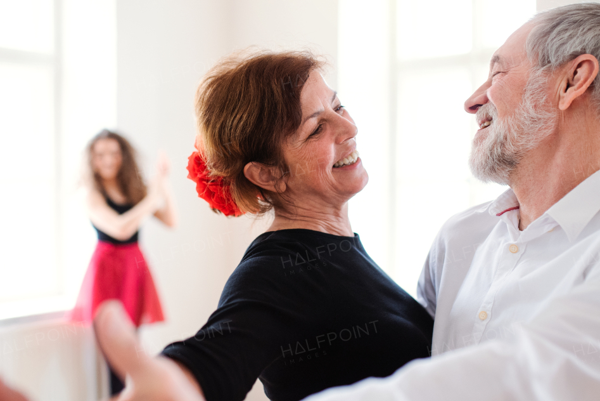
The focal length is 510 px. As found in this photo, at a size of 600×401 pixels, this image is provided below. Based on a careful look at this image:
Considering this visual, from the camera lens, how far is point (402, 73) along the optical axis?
398 cm

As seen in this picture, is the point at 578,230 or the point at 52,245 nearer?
the point at 578,230

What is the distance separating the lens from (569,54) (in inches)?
48.0

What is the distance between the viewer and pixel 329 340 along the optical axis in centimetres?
111

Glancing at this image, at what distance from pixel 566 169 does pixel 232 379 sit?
35.8 inches

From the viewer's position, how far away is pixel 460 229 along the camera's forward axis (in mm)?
1480

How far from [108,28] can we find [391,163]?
2.34 meters

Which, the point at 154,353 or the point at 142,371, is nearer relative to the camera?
the point at 142,371

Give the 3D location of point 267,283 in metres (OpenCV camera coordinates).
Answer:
(-0.07, 0.17, 1.04)

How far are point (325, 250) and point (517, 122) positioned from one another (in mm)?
553

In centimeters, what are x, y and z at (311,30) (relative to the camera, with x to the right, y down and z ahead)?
(8, -127, 391)

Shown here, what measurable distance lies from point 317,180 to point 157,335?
3.11 meters

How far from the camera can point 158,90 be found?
157 inches

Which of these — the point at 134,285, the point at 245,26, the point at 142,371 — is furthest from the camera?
the point at 245,26

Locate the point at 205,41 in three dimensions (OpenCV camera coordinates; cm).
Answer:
(-79, -131, 428)

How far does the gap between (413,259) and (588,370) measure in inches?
133

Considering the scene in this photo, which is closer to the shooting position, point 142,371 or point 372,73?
point 142,371

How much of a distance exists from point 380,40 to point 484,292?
3.05 meters

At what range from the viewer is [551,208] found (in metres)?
1.13

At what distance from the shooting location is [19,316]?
11.0 feet

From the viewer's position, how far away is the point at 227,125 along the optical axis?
4.44 ft

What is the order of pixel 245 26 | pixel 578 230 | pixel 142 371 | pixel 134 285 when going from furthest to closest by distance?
pixel 245 26
pixel 134 285
pixel 578 230
pixel 142 371

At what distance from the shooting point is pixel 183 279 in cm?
410
